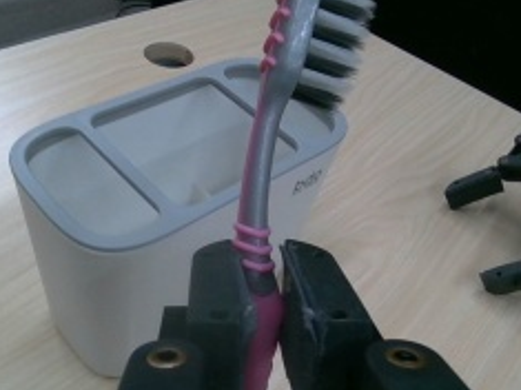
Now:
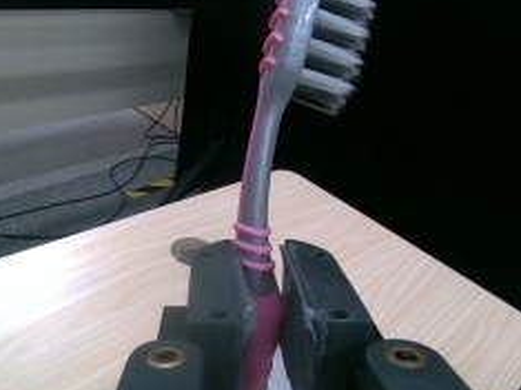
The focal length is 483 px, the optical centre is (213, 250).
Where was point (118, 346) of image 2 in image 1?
hidden
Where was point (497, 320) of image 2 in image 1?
[487, 115]
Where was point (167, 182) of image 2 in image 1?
hidden
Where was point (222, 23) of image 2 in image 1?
out of view
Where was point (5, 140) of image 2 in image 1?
out of view
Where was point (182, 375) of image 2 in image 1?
on the gripper
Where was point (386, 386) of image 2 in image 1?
on the gripper
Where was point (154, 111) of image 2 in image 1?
out of view
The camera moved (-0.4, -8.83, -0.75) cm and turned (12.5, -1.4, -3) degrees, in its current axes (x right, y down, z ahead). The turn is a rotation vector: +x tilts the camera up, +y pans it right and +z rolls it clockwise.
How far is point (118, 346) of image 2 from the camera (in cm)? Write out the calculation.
Same point in image 1: hidden, so can't triangulate
Depth by eye ≈ 39.4 cm
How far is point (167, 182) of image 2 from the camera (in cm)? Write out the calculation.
Same point in image 1: hidden, so can't triangulate
Depth by eye ≈ 197.9 cm
